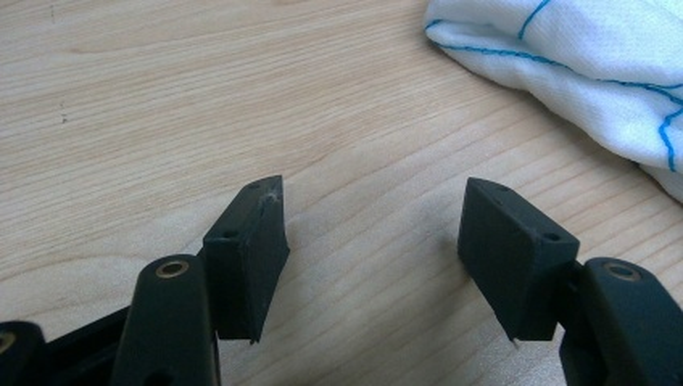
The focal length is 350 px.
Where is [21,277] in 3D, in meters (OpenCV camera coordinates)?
(-0.095, 0.025, 0.103)

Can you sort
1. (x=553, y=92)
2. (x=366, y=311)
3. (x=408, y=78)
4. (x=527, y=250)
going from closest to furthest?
1. (x=527, y=250)
2. (x=366, y=311)
3. (x=553, y=92)
4. (x=408, y=78)

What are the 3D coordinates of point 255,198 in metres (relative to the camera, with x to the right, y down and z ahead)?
(-0.021, 0.001, 0.084)

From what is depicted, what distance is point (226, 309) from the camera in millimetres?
70

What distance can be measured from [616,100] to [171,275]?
13.7 centimetres

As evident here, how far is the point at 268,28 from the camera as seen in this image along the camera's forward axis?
159 millimetres

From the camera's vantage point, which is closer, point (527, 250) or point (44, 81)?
point (527, 250)

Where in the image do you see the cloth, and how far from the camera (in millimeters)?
(580, 55), 111 millimeters

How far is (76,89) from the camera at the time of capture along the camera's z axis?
0.459 ft

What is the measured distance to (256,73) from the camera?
5.70 inches

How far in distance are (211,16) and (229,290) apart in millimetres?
144

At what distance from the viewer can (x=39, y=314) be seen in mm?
99

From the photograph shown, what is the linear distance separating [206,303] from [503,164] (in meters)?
0.107

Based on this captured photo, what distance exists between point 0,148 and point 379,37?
0.153 metres

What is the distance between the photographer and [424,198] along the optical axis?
0.117 m

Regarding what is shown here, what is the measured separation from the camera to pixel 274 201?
89mm

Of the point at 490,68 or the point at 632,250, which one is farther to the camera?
the point at 490,68

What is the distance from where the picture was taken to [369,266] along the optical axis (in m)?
0.106
